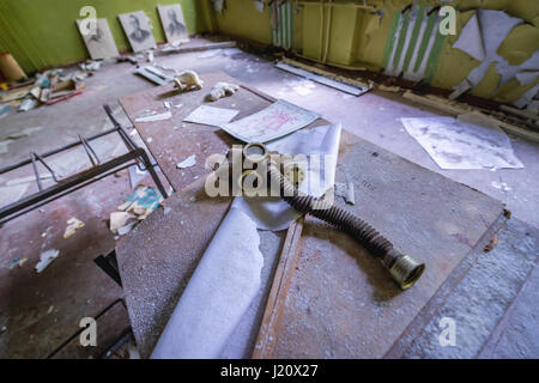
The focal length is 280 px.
The wooden board on floor located at (x=312, y=249) is roughly 738 mm across.
Lengthwise, the framed picture on wall located at (x=98, y=40) comes in at around 535 mm.
The torn paper on floor located at (x=215, y=293) appears at a camera distance of 595 mm.
For the framed picture on wall located at (x=98, y=40), the width is 334 mm.
In this image, the depth of the paper with pink drawing located at (x=271, y=122) is roughly 995 mm.
Measured in 3D, the distance from the wooden board on floor located at (x=312, y=249) to the framed picture on wall located at (x=98, y=40) is 3884 mm.
Of the framed picture on wall located at (x=98, y=40) and the wooden board on floor located at (x=312, y=249), the more distant from the viewpoint is the framed picture on wall.
